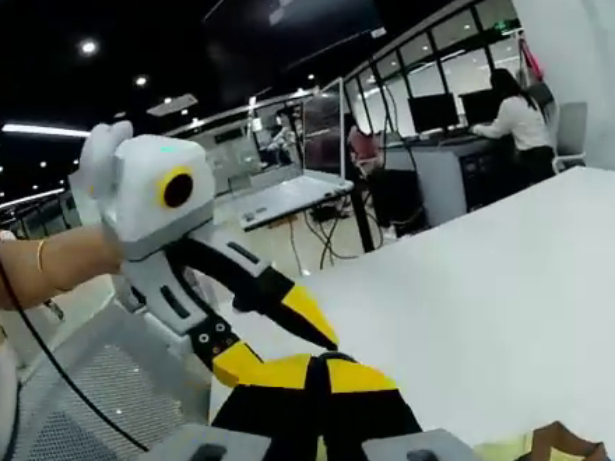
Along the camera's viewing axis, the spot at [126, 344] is 28.4 cm out.
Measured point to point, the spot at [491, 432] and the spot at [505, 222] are 48.2 cm apart.
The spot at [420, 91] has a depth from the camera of 428.9 cm.
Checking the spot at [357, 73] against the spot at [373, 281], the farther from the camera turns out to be the spot at [357, 73].
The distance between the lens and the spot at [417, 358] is 29.2 cm.
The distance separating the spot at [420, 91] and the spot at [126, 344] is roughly 514.6 cm.
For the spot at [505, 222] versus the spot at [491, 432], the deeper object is the spot at [505, 222].
